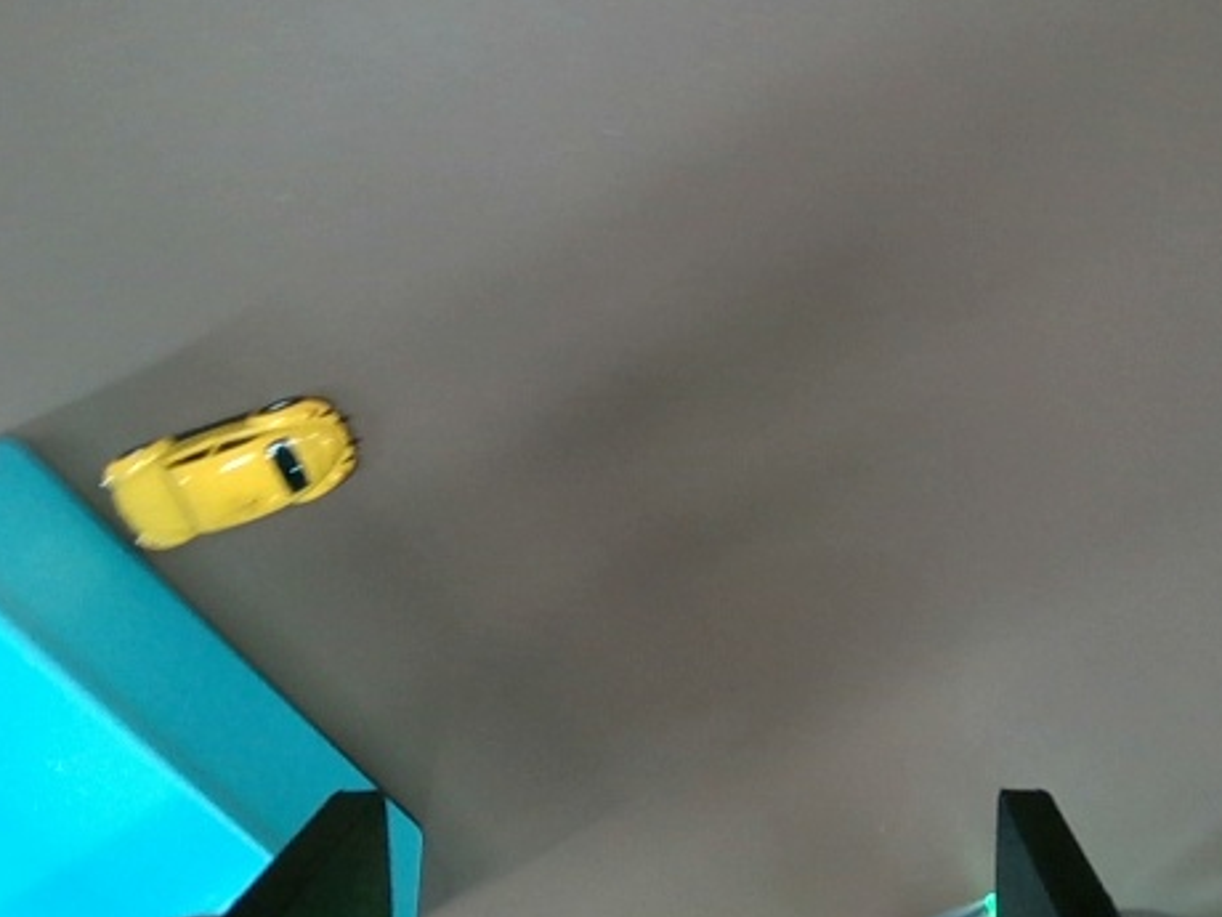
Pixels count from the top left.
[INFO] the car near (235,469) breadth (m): 0.047
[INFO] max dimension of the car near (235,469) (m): 0.110
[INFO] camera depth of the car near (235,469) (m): 0.458
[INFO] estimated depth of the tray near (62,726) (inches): 20.5
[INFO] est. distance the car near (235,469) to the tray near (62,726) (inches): 7.6
